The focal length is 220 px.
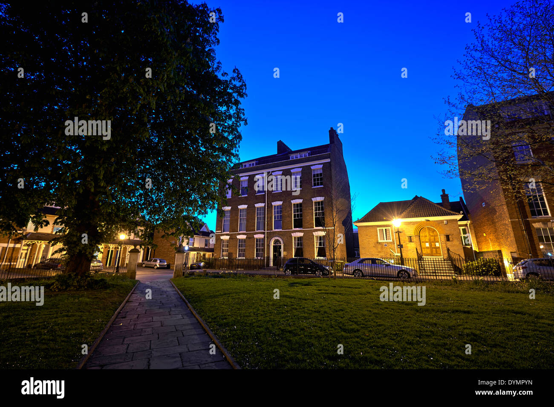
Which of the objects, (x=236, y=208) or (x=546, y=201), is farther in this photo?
(x=236, y=208)

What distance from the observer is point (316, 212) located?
27.8 m

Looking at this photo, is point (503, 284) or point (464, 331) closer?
point (464, 331)

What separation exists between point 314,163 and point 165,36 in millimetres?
23676

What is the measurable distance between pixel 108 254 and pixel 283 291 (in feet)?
119

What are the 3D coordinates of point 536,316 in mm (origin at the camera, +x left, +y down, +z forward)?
(-7484, 3259, 6453)

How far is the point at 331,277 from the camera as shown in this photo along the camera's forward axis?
1636 centimetres

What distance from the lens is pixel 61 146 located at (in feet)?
21.4

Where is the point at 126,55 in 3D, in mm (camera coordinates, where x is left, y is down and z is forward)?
(4923, -4846, 7328)

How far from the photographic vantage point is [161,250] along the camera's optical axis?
42.1m

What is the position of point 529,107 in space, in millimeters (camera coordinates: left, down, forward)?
(-10039, -3806, 8875)

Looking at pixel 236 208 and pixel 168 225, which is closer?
pixel 168 225

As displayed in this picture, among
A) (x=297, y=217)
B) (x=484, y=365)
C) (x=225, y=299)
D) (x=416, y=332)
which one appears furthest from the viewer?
(x=297, y=217)

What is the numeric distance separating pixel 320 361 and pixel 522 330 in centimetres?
534

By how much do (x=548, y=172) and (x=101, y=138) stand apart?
66.8 feet

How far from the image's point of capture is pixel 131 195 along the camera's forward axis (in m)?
9.05

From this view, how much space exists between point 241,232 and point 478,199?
92.9 ft

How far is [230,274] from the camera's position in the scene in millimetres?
19391

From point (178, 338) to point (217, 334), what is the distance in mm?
894

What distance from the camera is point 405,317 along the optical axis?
6.43 meters

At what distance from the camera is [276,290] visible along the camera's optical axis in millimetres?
9695

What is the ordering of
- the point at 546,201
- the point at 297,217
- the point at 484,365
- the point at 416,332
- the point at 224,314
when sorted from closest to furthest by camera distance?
the point at 484,365 → the point at 416,332 → the point at 224,314 → the point at 546,201 → the point at 297,217
